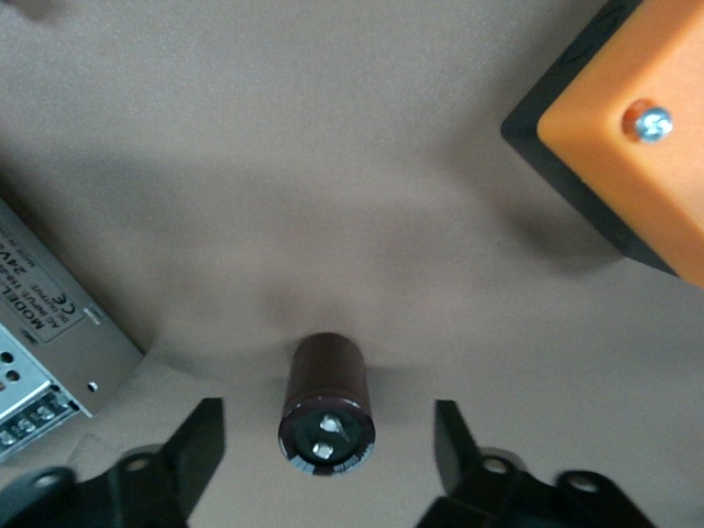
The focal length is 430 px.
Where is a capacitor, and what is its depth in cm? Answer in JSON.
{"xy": [328, 402], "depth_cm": 12.5}
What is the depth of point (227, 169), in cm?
14.9
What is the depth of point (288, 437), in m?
0.127
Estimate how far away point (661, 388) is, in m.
0.183
